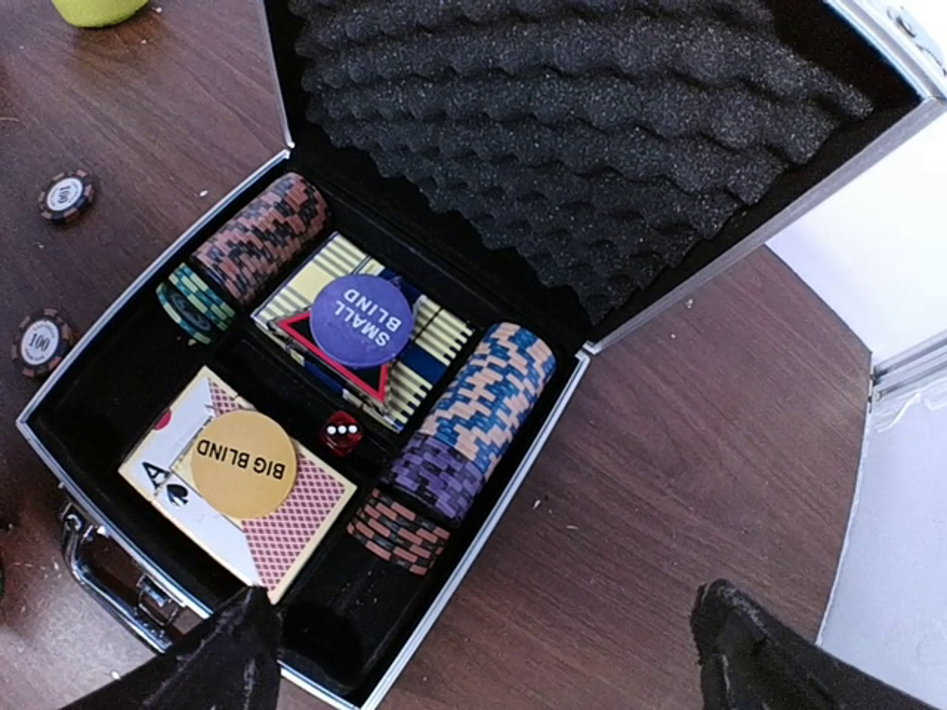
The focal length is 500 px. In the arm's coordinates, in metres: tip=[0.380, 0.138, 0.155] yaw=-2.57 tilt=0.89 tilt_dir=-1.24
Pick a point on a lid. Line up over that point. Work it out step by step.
Lid: at (580, 151)
Going straight down, the gripper lands at: (410, 595)
Error right in the image: about 0.036 m
Error up in the image: about 0.141 m
Image right, in the arm's axes = (cos(yaw), sin(yaw)) = (cos(-2.57), sin(-2.57)) = (-0.841, -0.541)
Image up, in the arm's axes = (-sin(yaw), cos(yaw)) = (0.541, -0.841)
Move = error right * image right + error up * image up = 0.036 * (-0.841, -0.541) + 0.141 * (0.541, -0.841) = (0.046, -0.138) m
New position = tip + move = (0.380, 0.138) + (0.046, -0.138) = (0.426, 0.000) m
Length of the move = sqrt(0.046^2 + (-0.138)^2) = 0.145 m
Lined up before the move (within 0.02 m)? 0.145 >= 0.02, so no
